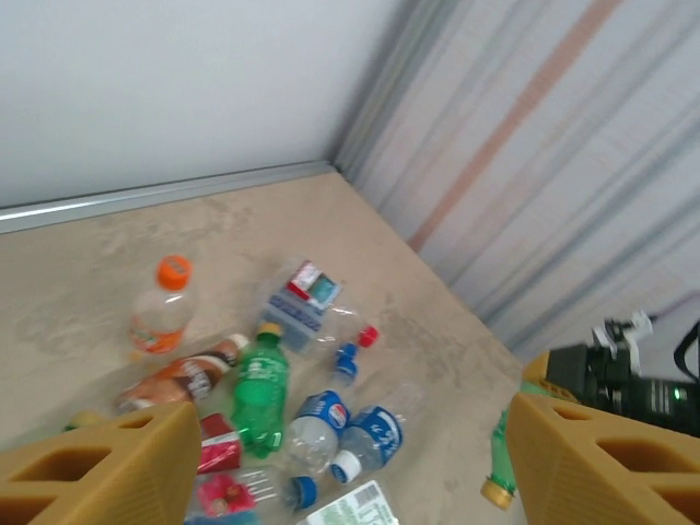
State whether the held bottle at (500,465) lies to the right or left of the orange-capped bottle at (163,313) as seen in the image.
Right
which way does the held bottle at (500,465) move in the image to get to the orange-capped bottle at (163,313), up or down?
Up
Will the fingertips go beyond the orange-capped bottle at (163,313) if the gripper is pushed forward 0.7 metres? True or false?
True
